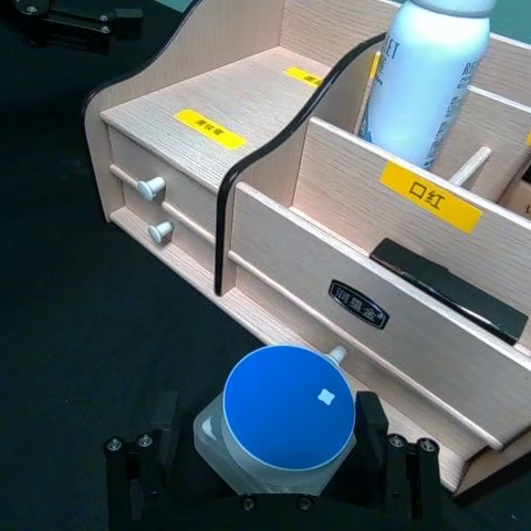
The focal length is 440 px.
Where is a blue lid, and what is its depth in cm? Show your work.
Pixel: (288, 398)
Edge pixels: (288, 346), (288, 469)
Apparent size = 469 - 346 = 123 px
True size ~ 5.2 cm
Depth = focal length * true size / apparent size = 440 * 5.2 / 123 = 18.6 cm
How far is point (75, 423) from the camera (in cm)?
21.7
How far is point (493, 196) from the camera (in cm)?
24.4
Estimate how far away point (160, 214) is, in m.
0.282
